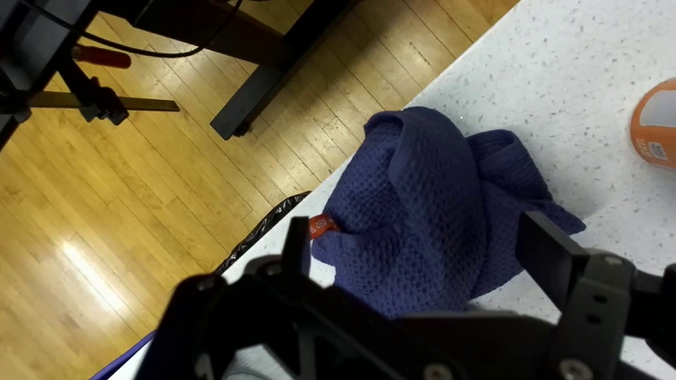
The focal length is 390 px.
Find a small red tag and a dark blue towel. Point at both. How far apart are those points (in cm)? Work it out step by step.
Small red tag: at (322, 223), depth ≈ 24.3 cm
Dark blue towel: at (435, 190), depth ≈ 19.7 cm
Difference across the image ≈ 6.3 cm
Depth difference = 24.3 − 19.7 = 4.6 cm
Total distance = √(difference across the image² + depth difference²) = √(6.3² + 4.6²) = 7.8 cm
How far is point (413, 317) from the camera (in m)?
0.098
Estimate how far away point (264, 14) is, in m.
1.120
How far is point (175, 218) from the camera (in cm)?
133.6
